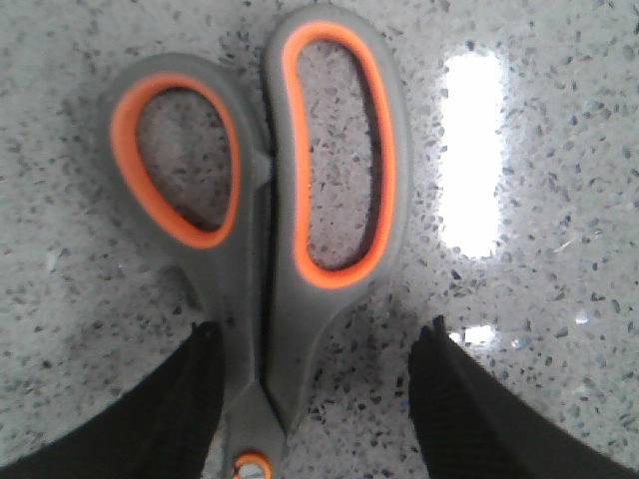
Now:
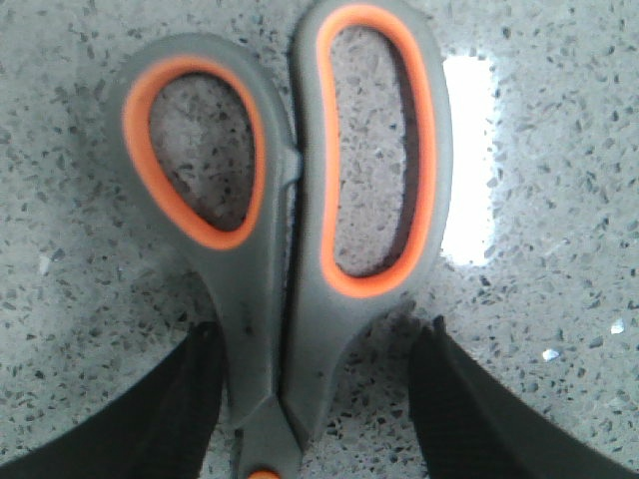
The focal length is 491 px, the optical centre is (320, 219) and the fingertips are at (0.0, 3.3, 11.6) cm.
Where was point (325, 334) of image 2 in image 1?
[302, 324]
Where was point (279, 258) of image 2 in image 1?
[257, 255]
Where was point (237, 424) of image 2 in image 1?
[225, 409]
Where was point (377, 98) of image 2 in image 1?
[353, 106]
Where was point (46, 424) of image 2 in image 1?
[52, 410]
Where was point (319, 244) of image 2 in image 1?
[292, 241]
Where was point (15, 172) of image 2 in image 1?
[25, 177]
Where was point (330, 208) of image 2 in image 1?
[302, 207]
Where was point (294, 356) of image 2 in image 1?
[274, 344]
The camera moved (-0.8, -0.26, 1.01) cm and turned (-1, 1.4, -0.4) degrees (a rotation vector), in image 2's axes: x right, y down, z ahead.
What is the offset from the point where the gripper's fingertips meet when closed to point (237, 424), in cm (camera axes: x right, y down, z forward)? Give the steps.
In image 1: (225, 409)
Lens distortion: small
Corrected for the turn = (225, 409) rotated by (1, -1.4, 0.4) degrees = (212, 399)
Shift in x = 212 - 237 = -25 px
Pixels from centre = 212 - 320 = -108 px
Depth = (focal length * move right - pixels from centre * move ahead) / shift = (491 * (-0.8) - (-108) * 1.01) / (-25) = (-392.8 - (-109.08)) / (-25) = -283.72 / (-25) = 11.3 cm
Right of the camera = (x - centre x) * depth / focal length = (237 - 320) * 11.3 / 491 = -1.9 cm
Down from the camera = (y - centre y) * depth / focal length = (424 - 219) * 11.3 / 491 = 4.7 cm
From the fingertips = (right, down, depth) - fingertips = (-1.9, 4.7, 11.3) - (0.0, 3.3, 11.6) = (-1.9, 1.4, -0.3) cm
Between the fingers? maybe
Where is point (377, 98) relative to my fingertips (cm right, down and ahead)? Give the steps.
In image 1: (353, 106)
Lens distortion: small
Corrected for the turn = (353, 106) rotated by (1, -1.4, 0.4) degrees = (342, 97)
Shift in x = 342 - 377 = -35 px
Pixels from centre = 342 - 320 = 22 px
Depth = (focal length * move right - pixels from centre * move ahead) / shift = (491 * (-0.8) - 22 * 1.01) / (-35) = (-392.8 - 22.22) / (-35) = -415.02 / (-35) = 11.9 cm
Right of the camera = (x - centre x) * depth / focal length = (377 - 320) * 11.9 / 491 = 1.4 cm
Down from the camera = (y - centre y) * depth / focal length = (98 - 219) * 11.9 / 491 = -2.9 cm
From the fingertips = (right, down, depth) - fingertips = (1.4, -2.9, 11.9) - (0.0, 3.3, 11.6) = (1.4, -6.2, 0.3) cm
Between the fingers? no
